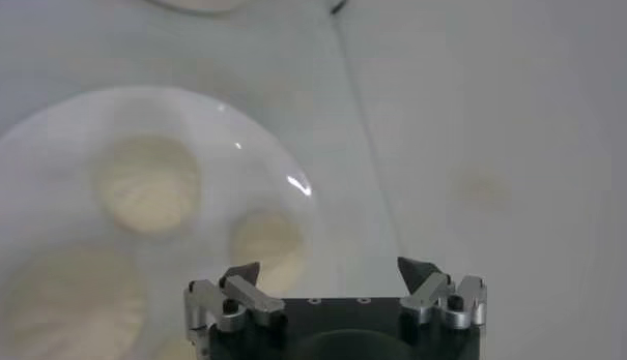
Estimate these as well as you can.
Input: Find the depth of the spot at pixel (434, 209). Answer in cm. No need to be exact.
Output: 50
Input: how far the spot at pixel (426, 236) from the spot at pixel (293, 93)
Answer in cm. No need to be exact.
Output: 28
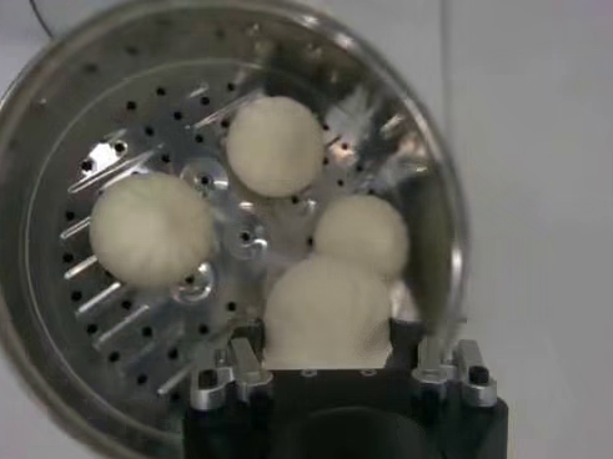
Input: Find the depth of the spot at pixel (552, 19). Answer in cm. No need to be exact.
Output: 56
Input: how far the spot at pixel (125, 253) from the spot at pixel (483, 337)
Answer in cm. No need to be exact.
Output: 41
